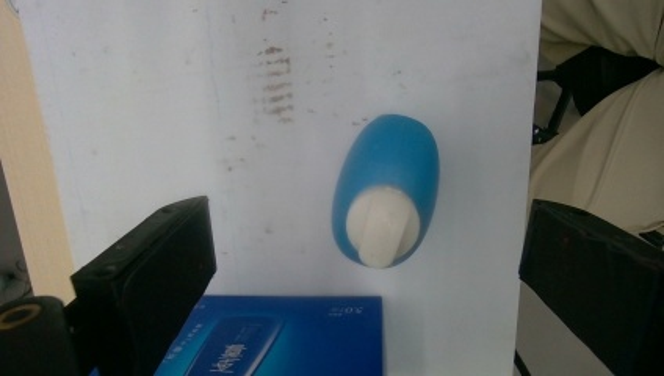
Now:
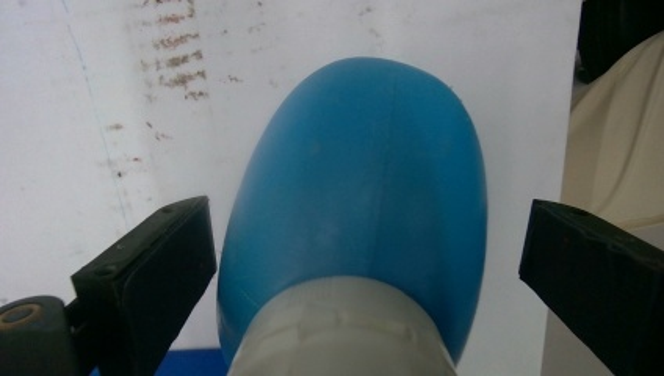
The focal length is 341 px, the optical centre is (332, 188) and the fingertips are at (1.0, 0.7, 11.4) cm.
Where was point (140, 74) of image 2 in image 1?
[251, 106]
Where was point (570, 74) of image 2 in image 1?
[531, 117]
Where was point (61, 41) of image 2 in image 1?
[206, 85]
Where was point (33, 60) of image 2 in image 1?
[188, 95]
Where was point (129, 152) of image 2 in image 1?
[237, 155]
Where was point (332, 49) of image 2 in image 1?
[375, 95]
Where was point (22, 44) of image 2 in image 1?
[183, 86]
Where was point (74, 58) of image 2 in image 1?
[212, 95]
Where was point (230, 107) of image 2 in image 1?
[307, 129]
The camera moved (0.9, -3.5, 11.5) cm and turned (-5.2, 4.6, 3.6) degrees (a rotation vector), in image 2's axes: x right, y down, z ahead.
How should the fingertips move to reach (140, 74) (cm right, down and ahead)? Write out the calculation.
In image 1: (251, 106)
Lens distortion: small
Without the rotation = (251, 106) rotated by (5.2, -4.6, -3.6) degrees = (213, 77)
Shift in x = 213 − 140 = 73 px
Pixels from centre = 213 − 332 = -119 px
Depth = (focal length × move right − pixels from centre × move ahead) ÷ shift = (341 × 0.9 − (-119) × 11.5) ÷ 73 = (306.9 − (-1368.5)) ÷ 73 = 1675.4 ÷ 73 = 23.0 cm
Right of the camera ≈ -13.1 cm
Down from the camera ≈ -7.8 cm
Offset = (right, down, depth) − fingertips = (-13.1, -7.8, 23.0) − (1.0, 0.7, 11.4) = (-14.1, -8.5, 11.6) cm
Between the fingers? no
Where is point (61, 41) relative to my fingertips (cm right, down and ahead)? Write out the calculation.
In image 1: (206, 85)
Lens distortion: small
Without the rotation = (206, 85) rotated by (5.2, -4.6, -3.6) degrees = (161, 56)
Shift in x = 161 − 61 = 100 px
Pixels from centre = 161 − 332 = -171 px
Depth = (focal length × move right − pixels from centre × move ahead) ÷ shift = (341 × 0.9 − (-171) × 11.5) ÷ 100 = (306.9 − (-1966.5)) ÷ 100 = 2273.4 ÷ 100 = 22.7 cm
Right of the camera ≈ -18.2 cm
Down from the camera ≈ -10.0 cm
Offset = (right, down, depth) − fingertips = (-18.2, -10.0, 22.7) − (1.0, 0.7, 11.4) = (-19.2, -10.7, 11.3) cm
Between the fingers? no
